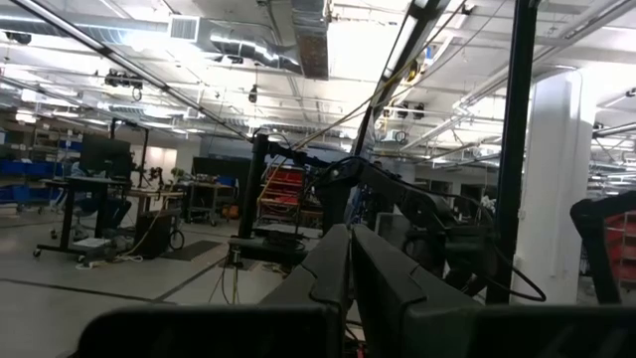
The distance between the lens and point (584, 144) is 361 cm.
Point (458, 250) has a depth from the camera of 52 cm.
As the crow flies, point (584, 144) to point (401, 288) is 465 cm.
The estimated distance from point (527, 256) to point (251, 313) is 458 cm.
Between point (604, 170) and point (401, 288), the object deeper in the scene is point (604, 170).
Point (559, 287) lies at roughly 364 cm from the camera.
From the look of it, point (251, 313) is 3 cm from the camera.
